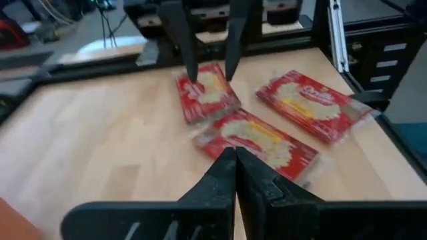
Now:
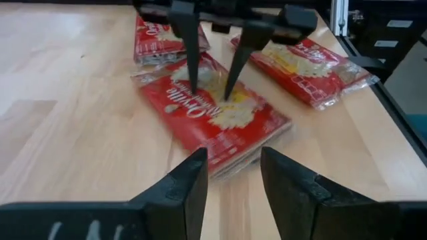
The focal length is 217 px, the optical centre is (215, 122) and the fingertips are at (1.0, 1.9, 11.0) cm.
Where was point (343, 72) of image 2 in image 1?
[350, 110]
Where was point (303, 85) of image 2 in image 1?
[320, 127]
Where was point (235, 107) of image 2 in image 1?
[276, 149]
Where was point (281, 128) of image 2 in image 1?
[313, 161]
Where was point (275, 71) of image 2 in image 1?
[296, 117]
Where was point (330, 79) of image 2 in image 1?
[340, 118]
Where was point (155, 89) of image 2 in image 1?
[212, 146]
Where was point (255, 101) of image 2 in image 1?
[289, 141]
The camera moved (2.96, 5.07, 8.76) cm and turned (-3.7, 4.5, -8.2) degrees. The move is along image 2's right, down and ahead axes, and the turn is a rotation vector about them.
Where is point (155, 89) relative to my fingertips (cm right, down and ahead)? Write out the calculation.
Same point in image 1: (212, 146)
Lens distortion: small
With the camera's turn undone = (212, 146) rotated by (3.7, -4.5, 8.2) degrees = (193, 130)
Disparity in y = 130 - 89 = 41 px
Pixels from centre = 130 - 122 = 8 px
Depth = (focal length * move down - pixels from centre * move ahead) / disparity = (217 * 5.07 - 8 * 8.76) / 41 = (1100.19 - 70.08) / 41 = 1030.11 / 41 = 25.1 cm
Right of the camera = (x - centre x) * depth / focal length = (155 - 215) * 25.1 / 217 = -6.9 cm
Down from the camera = (y - centre y) * depth / focal length = (89 - 122) * 25.1 / 217 = -3.8 cm
Offset = (right, down, depth) - fingertips = (-6.9, -3.8, 25.1) - (1.0, 1.9, 11.0) = (-7.9, -5.7, 14.1) cm
Is that point where the fingertips would close? no
